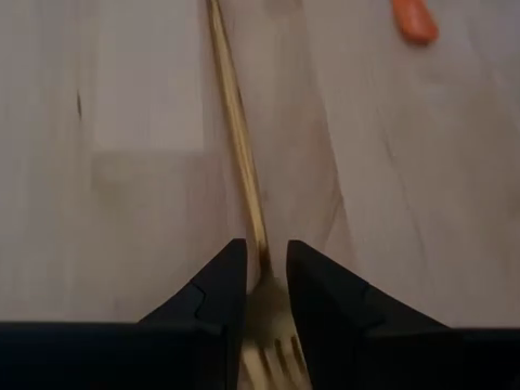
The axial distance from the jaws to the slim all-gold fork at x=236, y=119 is five centimetres.
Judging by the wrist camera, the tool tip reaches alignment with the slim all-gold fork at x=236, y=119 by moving up.
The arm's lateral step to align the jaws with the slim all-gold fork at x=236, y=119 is one centimetre to the left.
